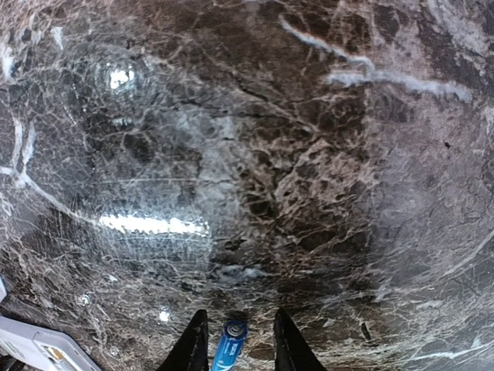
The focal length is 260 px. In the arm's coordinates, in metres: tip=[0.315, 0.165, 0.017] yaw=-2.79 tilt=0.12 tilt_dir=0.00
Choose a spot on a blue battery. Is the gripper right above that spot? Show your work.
Blue battery: pixel (234, 335)
Going straight down, the gripper lands at: (242, 310)
Offset right in the image ≈ -0.002 m
Offset up in the image ≈ -0.009 m
Image right, in the arm's axes = (cos(yaw), sin(yaw)) = (cos(-2.79), sin(-2.79)) = (-0.939, -0.344)
Image up, in the arm's axes = (-sin(yaw), cos(yaw)) = (0.344, -0.939)
Move = offset right * image right + offset up * image up = -0.002 * (-0.939, -0.344) + (-0.009) * (0.344, -0.939) = (-0.001, 0.009) m
Goal = tip + move = (0.315, 0.165) + (-0.001, 0.009) = (0.314, 0.174) m
Length of the move = sqrt((-0.001)^2 + 0.009^2) = 0.009 m
Lined up (within 0.02 m)? 0.009 < 0.02, so yes
